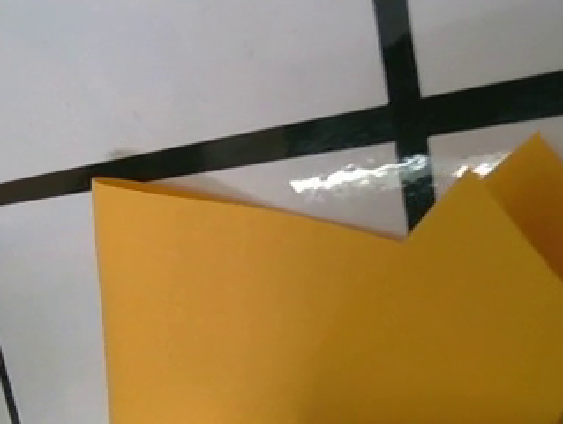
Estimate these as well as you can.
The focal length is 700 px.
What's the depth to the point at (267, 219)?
around 8.6 centimeters
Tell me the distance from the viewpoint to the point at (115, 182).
around 10.4 centimeters
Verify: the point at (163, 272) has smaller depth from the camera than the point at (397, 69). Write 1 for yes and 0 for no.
0
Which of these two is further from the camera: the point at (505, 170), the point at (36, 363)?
the point at (36, 363)
